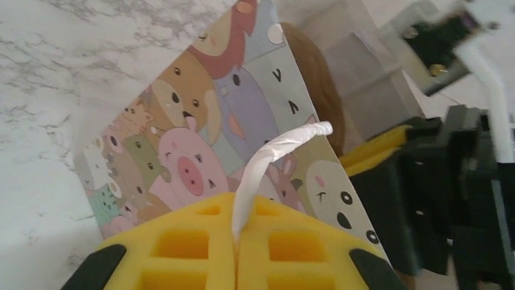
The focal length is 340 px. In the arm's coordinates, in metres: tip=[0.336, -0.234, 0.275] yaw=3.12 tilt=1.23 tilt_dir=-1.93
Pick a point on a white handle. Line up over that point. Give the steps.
White handle: pixel (262, 163)
Spot straight below the gripper: (5, 279)
Offset right in the picture ≈ -0.009 m, after correcting for the viewing angle (in raw pixels, the point is right of the landing spot)
Offset up in the picture ≈ 0.006 m
Picture right, in the arm's axes = (cos(yaw), sin(yaw)) = (cos(3.12), sin(3.12)) = (-1.000, 0.022)
Picture up, in the arm's axes = (-sin(yaw), cos(yaw)) = (-0.022, -1.000)
Move = offset right × picture right + offset up × picture up = -0.009 × (-1.000, 0.022) + 0.006 × (-0.022, -1.000) = (0.009, -0.006) m
Goal = tip + move = (0.336, -0.234) + (0.009, -0.006) = (0.345, -0.240) m
Distance to move = √(0.009² + (-0.006)²) = 0.011 m
Lined up to begin with (within 0.02 m)? 0.011 < 0.02, so yes
